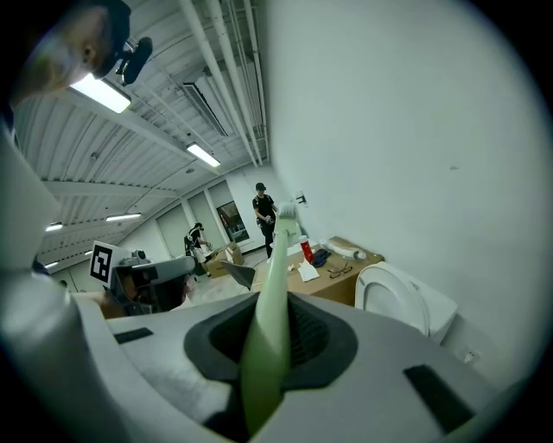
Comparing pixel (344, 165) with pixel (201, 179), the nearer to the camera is pixel (344, 165).
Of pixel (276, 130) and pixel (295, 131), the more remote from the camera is pixel (276, 130).
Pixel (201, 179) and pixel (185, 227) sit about 1.68 m from each other.
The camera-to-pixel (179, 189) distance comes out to 3.55 m.
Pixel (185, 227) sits 3.83 m from the camera.
